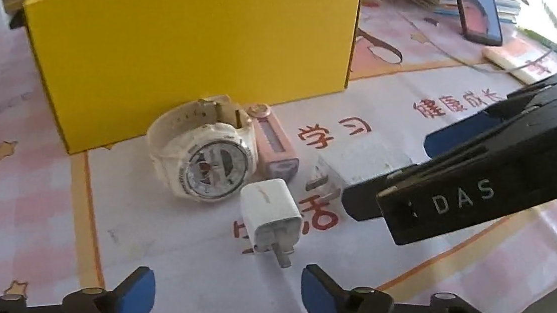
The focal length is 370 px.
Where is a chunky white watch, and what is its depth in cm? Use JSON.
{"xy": [202, 148], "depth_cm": 19.9}
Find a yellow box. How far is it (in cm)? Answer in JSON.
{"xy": [247, 15], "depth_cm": 23.1}
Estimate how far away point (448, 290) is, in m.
0.17
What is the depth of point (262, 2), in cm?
22.8
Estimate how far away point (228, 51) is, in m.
0.25
